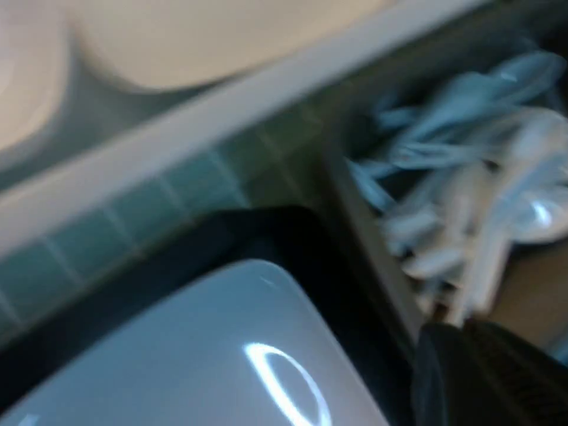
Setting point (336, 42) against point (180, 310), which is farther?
point (180, 310)

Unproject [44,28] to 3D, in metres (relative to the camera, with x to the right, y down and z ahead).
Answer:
(-0.122, -0.094, 0.273)

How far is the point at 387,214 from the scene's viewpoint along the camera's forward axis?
0.394 metres

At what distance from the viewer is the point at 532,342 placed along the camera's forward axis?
362mm

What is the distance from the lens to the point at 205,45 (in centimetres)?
34.1

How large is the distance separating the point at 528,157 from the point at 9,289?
36.3 cm

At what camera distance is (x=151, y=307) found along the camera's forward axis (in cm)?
34.6

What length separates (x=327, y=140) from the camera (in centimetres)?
30.6

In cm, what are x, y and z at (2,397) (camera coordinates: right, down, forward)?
(-16.6, 10.8, 31.0)

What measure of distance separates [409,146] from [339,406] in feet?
0.643

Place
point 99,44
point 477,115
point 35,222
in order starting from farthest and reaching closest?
1. point 477,115
2. point 99,44
3. point 35,222

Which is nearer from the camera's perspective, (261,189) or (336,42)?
(336,42)

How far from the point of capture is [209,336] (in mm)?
358

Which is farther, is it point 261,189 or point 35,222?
point 261,189

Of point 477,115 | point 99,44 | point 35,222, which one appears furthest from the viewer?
point 477,115

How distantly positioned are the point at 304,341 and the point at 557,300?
18.3 centimetres

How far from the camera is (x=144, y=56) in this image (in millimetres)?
324

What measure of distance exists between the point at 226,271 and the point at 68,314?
0.103m

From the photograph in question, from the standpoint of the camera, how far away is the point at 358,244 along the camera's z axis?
0.323m

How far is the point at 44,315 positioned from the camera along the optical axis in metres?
0.324

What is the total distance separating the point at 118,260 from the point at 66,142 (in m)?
0.082

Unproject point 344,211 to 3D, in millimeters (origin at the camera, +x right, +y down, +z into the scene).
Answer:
(35, -1, 313)

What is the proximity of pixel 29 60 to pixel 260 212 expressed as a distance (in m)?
0.172
